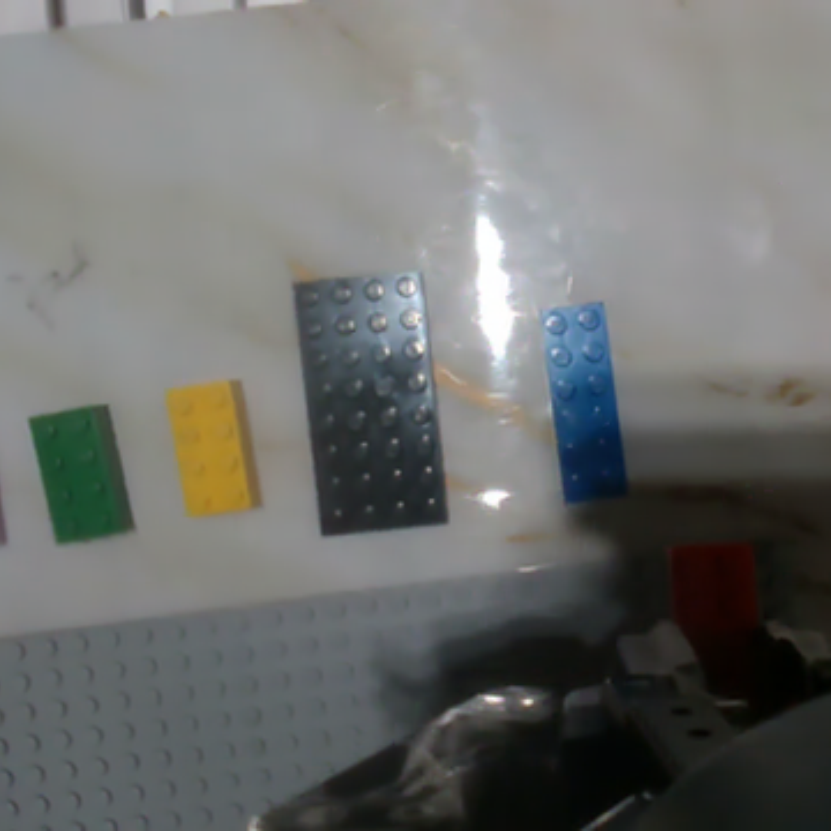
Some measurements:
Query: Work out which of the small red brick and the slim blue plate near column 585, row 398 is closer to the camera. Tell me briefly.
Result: The small red brick is nearer.
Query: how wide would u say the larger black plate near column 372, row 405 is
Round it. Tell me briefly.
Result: 3 cm
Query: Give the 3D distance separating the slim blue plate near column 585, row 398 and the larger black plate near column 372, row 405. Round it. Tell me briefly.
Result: My estimate is 5 cm.
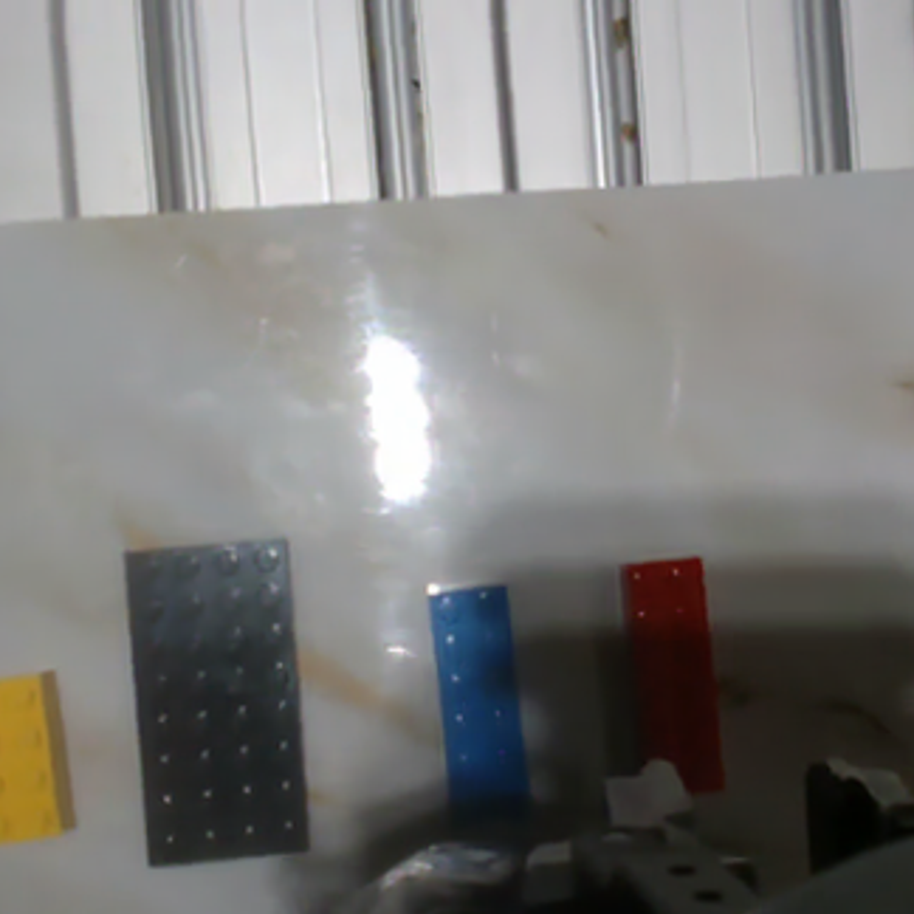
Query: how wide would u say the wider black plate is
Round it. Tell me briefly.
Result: 3 cm
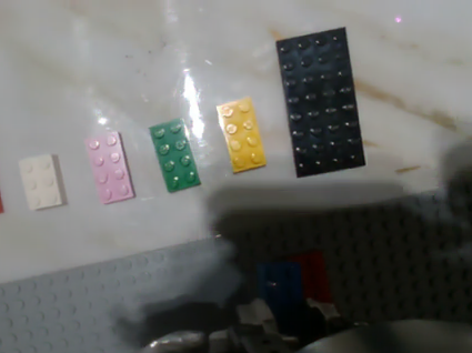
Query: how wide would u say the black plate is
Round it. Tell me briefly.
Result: 3 cm
